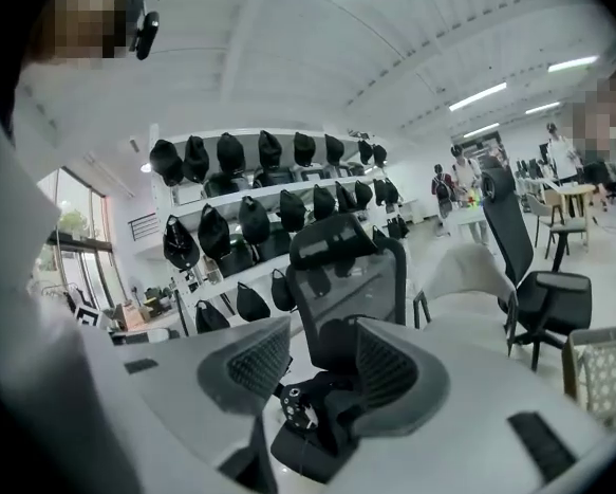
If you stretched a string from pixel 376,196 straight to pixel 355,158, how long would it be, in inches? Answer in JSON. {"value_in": 22.3}
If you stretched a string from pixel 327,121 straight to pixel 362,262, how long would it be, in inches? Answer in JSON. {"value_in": 101.1}
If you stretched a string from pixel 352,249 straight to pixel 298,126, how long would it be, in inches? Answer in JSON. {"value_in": 90.1}
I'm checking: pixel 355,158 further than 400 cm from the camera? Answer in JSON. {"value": false}
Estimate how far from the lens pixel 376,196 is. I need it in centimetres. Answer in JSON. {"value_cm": 140.9}
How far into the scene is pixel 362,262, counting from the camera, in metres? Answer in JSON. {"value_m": 0.594}
